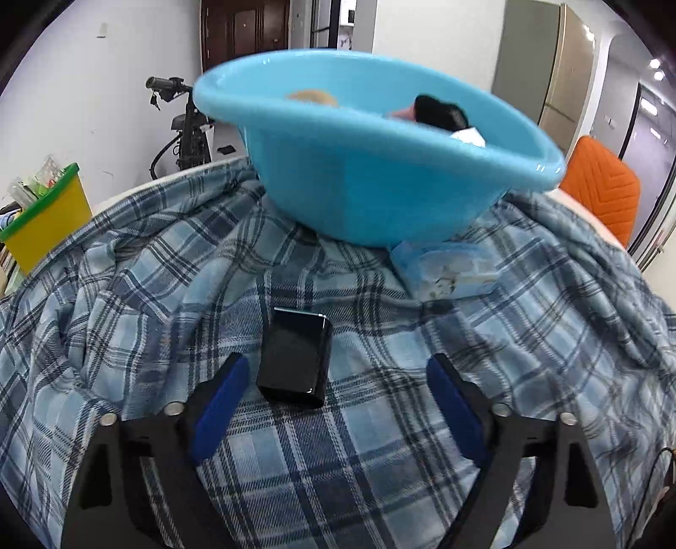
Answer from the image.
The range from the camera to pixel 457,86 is 22.2 centimetres.
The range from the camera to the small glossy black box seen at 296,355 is 11.1 centimetres.
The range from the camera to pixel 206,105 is 9.4 centimetres.
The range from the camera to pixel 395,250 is 17.5 centimetres.
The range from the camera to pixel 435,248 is 16.5 centimetres.
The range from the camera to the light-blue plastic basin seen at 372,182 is 12.1 centimetres.
